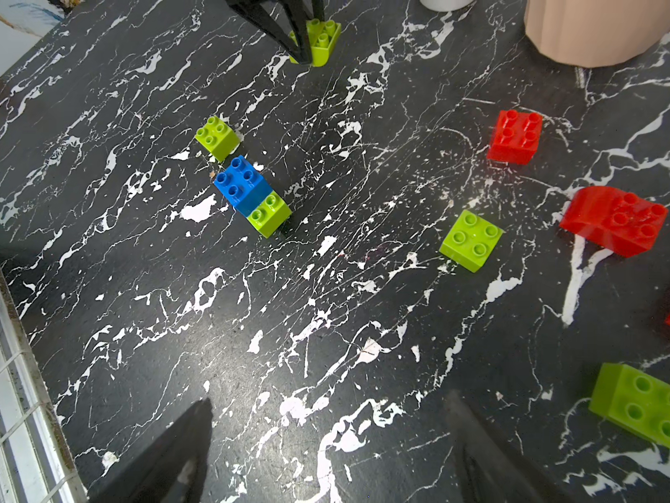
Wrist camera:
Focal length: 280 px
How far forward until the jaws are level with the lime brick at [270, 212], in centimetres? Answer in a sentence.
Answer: The fingertips would draw level with the lime brick at [270, 212] after a forward move of 15.6 centimetres.
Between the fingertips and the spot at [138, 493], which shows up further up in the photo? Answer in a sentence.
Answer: The fingertips are further up in the photo.
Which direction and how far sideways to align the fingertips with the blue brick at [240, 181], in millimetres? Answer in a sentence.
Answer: For the fingers to line up with the blue brick at [240, 181], the hand should shift 73 millimetres left.
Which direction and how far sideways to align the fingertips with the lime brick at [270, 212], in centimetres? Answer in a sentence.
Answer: For the fingers to line up with the lime brick at [270, 212], the hand should shift 5.1 centimetres left.
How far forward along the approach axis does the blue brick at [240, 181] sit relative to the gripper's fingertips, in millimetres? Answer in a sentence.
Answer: The along-axis distance from the fingertips to the blue brick at [240, 181] works out to 158 millimetres.
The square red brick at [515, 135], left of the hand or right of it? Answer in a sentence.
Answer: With the gripper as reference, the square red brick at [515, 135] sits to the right.
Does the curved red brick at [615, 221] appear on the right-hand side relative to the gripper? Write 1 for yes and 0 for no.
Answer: 1
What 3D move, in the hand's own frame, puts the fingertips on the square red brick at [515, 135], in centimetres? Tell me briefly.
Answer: Shift 14.7 centimetres right, 6.7 centimetres up and 18.3 centimetres forward.
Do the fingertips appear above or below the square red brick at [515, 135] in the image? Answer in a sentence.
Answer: The fingertips appear below the square red brick at [515, 135] in the image.
